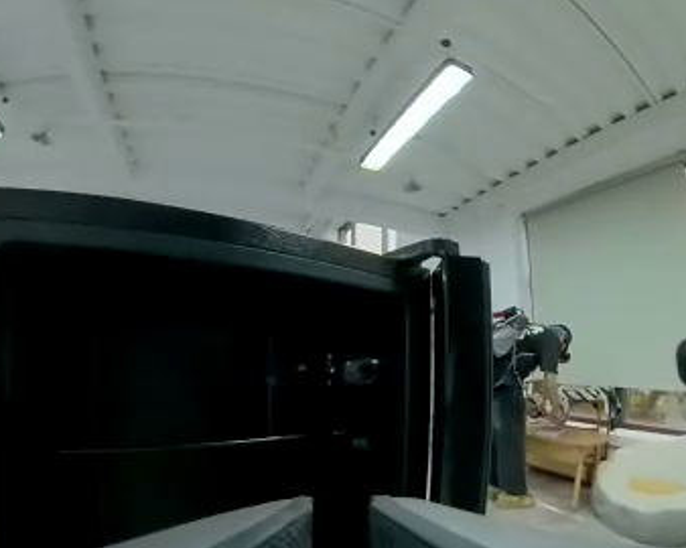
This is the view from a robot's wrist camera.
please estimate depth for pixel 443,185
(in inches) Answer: Approx. 138.2 in
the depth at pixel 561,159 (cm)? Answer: Approx. 262.2 cm
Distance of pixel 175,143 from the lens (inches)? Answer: Approx. 104.0 in
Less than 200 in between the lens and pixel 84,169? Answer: Yes
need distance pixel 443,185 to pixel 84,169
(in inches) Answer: Approx. 149.2 in
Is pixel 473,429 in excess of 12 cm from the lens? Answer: Yes
